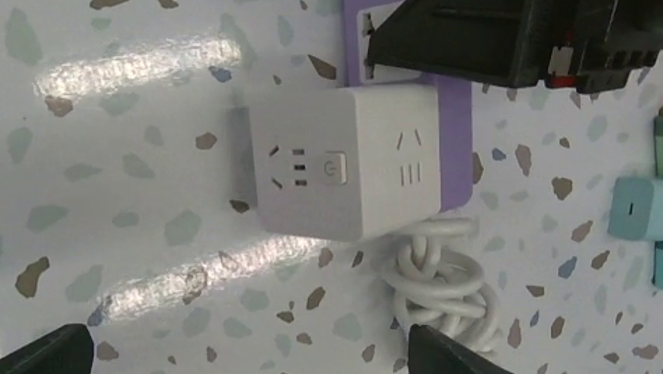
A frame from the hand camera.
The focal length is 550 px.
If a person carried the block at (652,208) to the white plug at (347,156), would they be moving it farther from the camera or closer to the camera? Closer.
From the camera's viewpoint, is the block at (652,208) to the left of the gripper? No.
Looking across the image horizontally, which side of the gripper fingers is the white plug on? Right.
